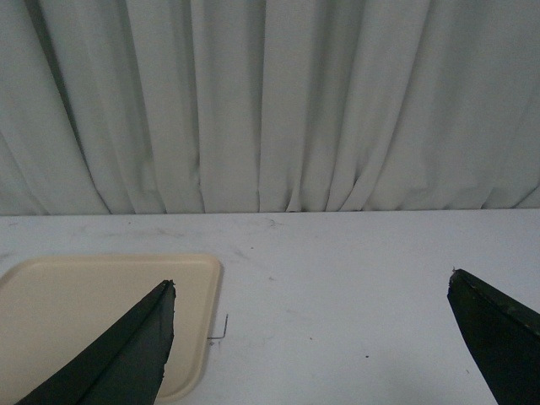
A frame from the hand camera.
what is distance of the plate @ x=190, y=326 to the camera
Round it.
~41 centimetres
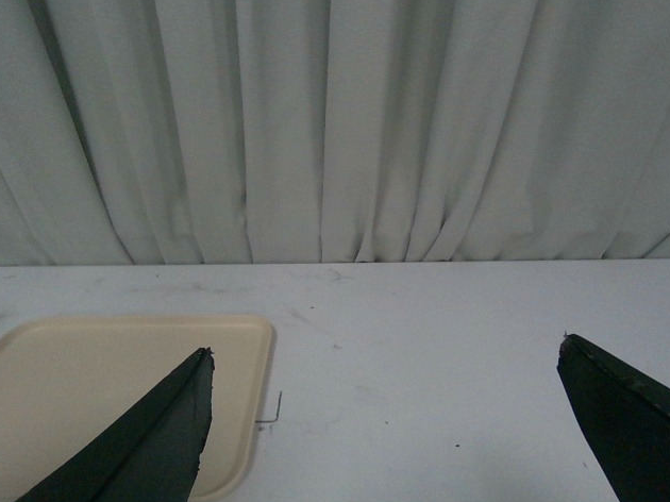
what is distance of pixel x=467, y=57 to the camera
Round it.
~45 centimetres
